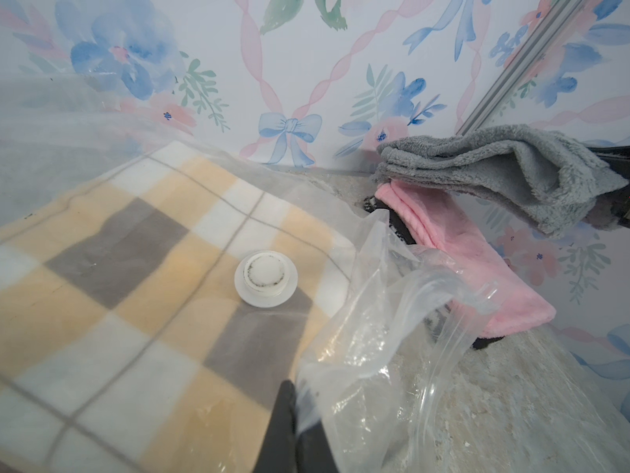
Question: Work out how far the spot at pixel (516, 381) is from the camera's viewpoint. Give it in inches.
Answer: 18.0 inches

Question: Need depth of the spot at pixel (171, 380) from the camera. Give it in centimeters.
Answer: 15.7 centimeters

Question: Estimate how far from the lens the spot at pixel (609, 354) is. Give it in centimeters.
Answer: 56.6 centimeters

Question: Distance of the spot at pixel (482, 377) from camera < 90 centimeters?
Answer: yes

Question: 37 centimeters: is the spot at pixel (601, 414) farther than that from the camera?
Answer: yes

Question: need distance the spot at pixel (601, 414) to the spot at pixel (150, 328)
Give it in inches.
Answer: 28.2 inches

